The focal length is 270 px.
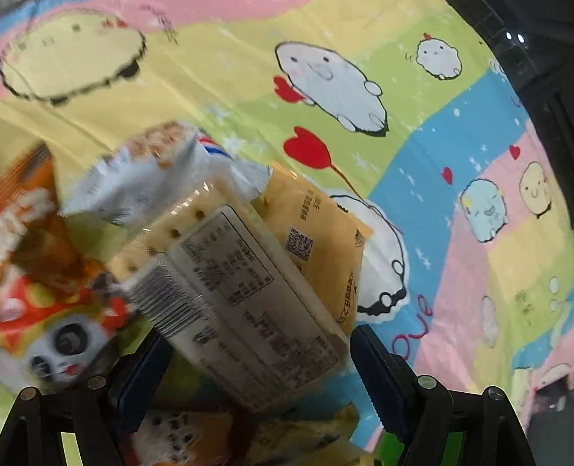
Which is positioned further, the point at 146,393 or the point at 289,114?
the point at 289,114

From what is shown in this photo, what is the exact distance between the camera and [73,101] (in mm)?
79

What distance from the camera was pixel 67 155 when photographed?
7.3 centimetres

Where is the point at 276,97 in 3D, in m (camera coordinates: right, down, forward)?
(-0.005, -0.078, 0.141)

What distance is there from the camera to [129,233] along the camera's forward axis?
80 millimetres

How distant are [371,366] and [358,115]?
0.17 meters

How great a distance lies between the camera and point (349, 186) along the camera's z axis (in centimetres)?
14.4

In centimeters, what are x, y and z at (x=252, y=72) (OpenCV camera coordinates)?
(-1.8, -9.7, 14.0)

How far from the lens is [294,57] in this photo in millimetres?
174

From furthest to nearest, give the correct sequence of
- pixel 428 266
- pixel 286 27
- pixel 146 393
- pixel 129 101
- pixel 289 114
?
pixel 286 27, pixel 428 266, pixel 289 114, pixel 129 101, pixel 146 393

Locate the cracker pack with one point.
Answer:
(239, 306)

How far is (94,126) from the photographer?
81 mm

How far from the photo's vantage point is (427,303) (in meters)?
0.15

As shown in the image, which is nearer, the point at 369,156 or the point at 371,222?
the point at 371,222

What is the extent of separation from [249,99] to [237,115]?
1.7cm

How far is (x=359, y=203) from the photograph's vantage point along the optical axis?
14.3cm

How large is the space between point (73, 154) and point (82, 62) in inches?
2.49

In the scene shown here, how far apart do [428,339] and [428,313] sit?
17 millimetres
